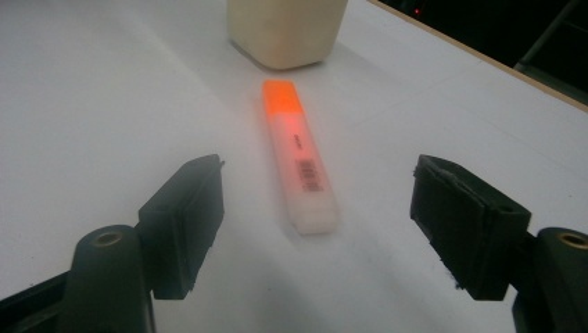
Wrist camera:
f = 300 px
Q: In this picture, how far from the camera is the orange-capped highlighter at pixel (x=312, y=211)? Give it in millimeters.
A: 145 mm
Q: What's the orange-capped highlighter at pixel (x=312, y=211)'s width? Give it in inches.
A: 0.9 in
